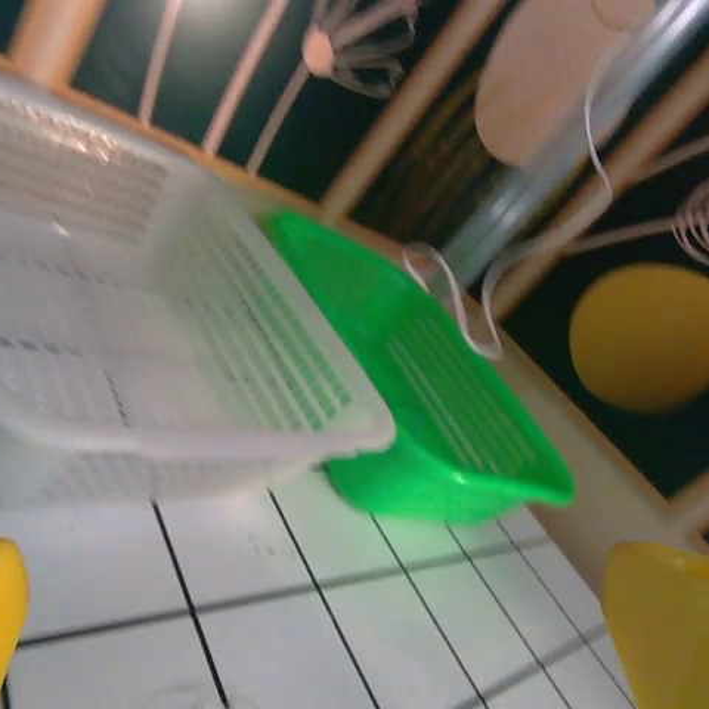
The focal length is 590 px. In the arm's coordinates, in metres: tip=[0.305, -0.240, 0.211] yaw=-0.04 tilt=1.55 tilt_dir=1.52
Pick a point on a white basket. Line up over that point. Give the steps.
White basket: at (145, 353)
Spot straight below the gripper: below the picture
Offset right in the picture ≈ -0.028 m
Offset up in the picture ≈ 0.338 m
Picture right, in the arm's axes = (cos(yaw), sin(yaw)) = (cos(-0.04), sin(-0.04)) = (0.999, -0.040)
Picture up, in the arm's axes = (-sin(yaw), cos(yaw)) = (0.040, 0.999)
Move = offset right · picture right + offset up · picture up = -0.028 · (0.999, -0.040) + 0.338 · (0.040, 0.999) = (-0.014, 0.339) m
Target = tip + move = (0.305, -0.240) + (-0.014, 0.339) = (0.291, 0.099) m
Length of the move = √((-0.014)² + 0.339²) = 0.339 m
Lined up before moving (within 0.02 m)? 0.339 ≥ 0.02, so no
